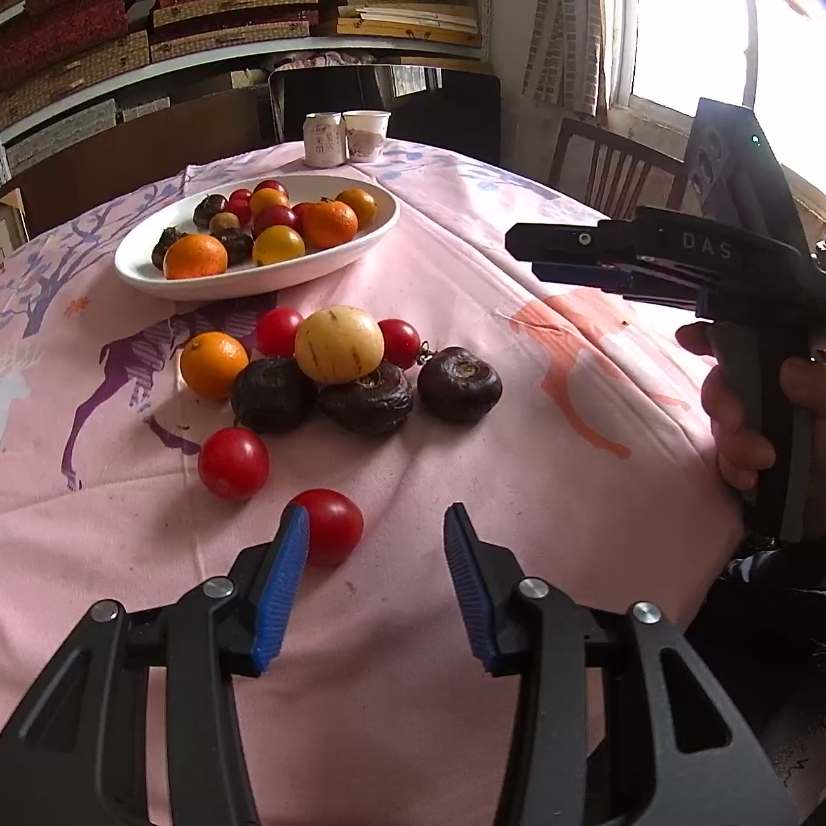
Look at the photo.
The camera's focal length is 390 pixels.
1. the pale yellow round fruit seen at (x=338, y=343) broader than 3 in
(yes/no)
No.
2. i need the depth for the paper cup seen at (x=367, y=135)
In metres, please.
0.485 m, roughly.
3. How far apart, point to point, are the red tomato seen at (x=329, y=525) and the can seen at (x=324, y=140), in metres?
They're about 0.574 m apart.
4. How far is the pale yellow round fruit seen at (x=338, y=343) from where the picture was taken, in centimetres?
About 16.2 cm.
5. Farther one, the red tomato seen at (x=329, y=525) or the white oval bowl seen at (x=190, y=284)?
The white oval bowl is further away.
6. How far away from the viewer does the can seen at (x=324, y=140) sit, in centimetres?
47.7 cm.
